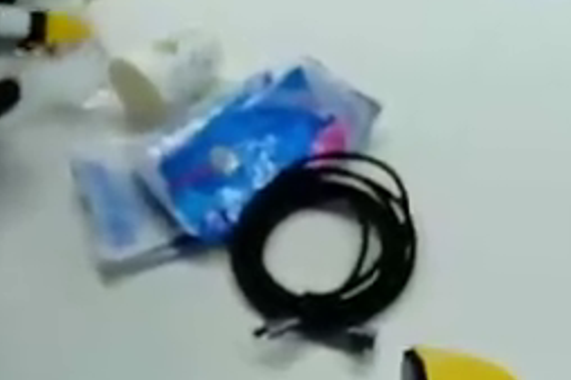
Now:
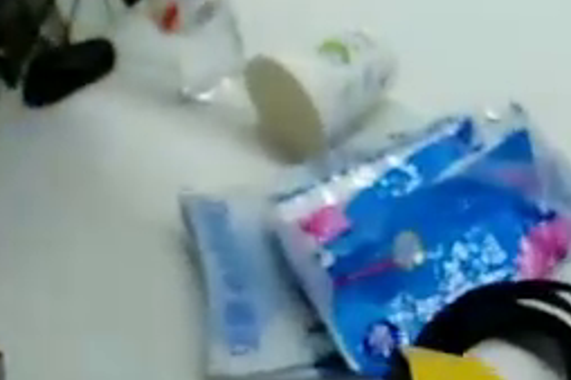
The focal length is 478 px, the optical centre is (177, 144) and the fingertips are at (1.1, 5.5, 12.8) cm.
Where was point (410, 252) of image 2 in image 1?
[227, 162]
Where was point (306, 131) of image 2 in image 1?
[153, 105]
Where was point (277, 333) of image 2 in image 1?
[146, 233]
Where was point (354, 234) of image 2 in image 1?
[190, 161]
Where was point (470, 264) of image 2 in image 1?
[273, 161]
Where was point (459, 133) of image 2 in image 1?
[263, 83]
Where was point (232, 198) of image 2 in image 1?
[107, 159]
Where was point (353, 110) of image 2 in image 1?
[186, 85]
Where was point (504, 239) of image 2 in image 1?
[297, 142]
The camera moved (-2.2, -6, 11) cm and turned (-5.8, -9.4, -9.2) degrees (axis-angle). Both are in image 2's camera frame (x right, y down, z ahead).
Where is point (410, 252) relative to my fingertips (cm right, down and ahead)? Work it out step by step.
In image 1: (227, 162)
Lens distortion: too large to triangulate
Depth by eye: about 19.3 cm
Right of the camera: about 10.5 cm
Down from the camera: about 4.9 cm
Offset = (right, down, depth) - fingertips = (10.5, 4.9, 19.3) - (1.1, 5.5, 12.8) = (9.4, -0.6, 6.5) cm
Would closing now pinch that exact spot? no
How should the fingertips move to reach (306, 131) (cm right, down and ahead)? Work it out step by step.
In image 1: (153, 105)
Lens distortion: small
Without the rotation = (153, 105) rotated by (5.8, 9.4, 9.2) degrees = (242, 58)
Disparity in y = 58 - 131 = -73 px
Pixels from centre = 58 - 144 = -86 px
Depth = (focal length * move down - pixels from centre * move ahead) / disparity = (478 * (-6) - (-86) * 11) / (-73) = (-2868 - (-946)) / (-73) = -1922 / (-73) = 26.3 cm
Right of the camera: about 7.3 cm
Down from the camera: about -0.7 cm
Offset = (right, down, depth) - fingertips = (7.3, -0.7, 26.3) - (1.1, 5.5, 12.8) = (6.2, -6.2, 13.5) cm
Would closing now pinch that exact spot? no
